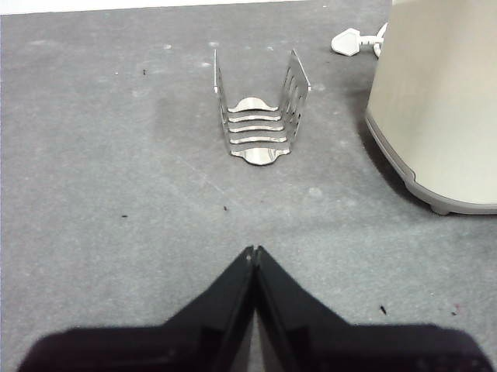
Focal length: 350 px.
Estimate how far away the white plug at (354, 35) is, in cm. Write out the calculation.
Real size: about 3.2 cm
Edges: (351, 28), (360, 49)
Size in pixels = sqrt((360 - 351)^2 + (49 - 28)^2) = 23 px
Depth = focal length * real size / size in pixels = 350 * 3.2 / 23 = 48.7 cm
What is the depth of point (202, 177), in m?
0.289
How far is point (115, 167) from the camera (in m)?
0.299
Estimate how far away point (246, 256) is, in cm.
11.9
